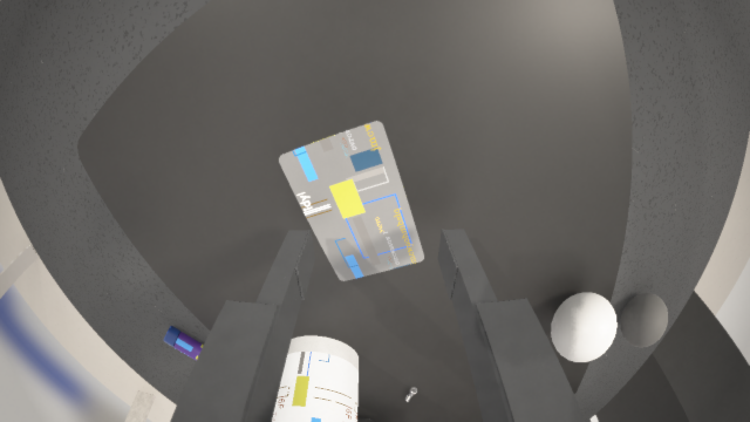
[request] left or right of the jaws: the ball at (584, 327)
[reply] right
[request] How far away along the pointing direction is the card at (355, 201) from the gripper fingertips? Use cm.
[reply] 1.8
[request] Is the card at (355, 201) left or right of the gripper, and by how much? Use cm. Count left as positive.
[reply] 1.1
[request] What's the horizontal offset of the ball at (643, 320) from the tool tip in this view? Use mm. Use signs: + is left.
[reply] -253
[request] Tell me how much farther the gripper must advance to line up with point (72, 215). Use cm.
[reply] 1.7
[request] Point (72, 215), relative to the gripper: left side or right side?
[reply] left
